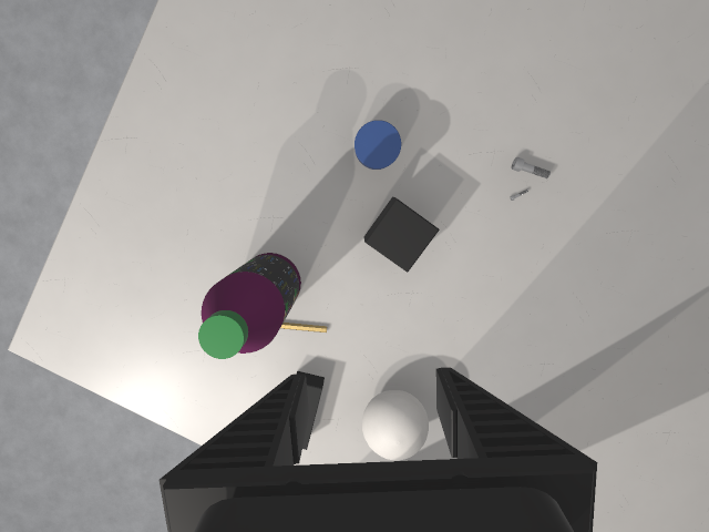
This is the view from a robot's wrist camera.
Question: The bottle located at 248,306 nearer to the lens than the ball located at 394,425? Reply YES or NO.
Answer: YES

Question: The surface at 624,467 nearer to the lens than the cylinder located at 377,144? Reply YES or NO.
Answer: NO

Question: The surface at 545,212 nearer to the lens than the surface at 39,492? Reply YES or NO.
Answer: YES

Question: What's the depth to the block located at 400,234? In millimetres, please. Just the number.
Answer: 409

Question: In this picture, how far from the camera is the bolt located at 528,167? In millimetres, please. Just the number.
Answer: 434

